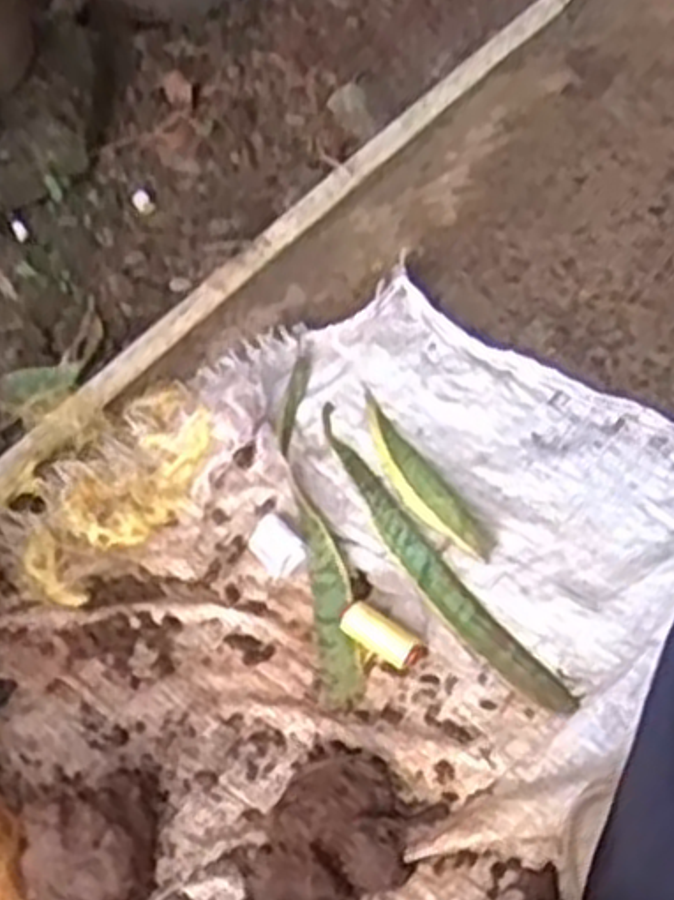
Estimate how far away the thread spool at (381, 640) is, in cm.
80.5
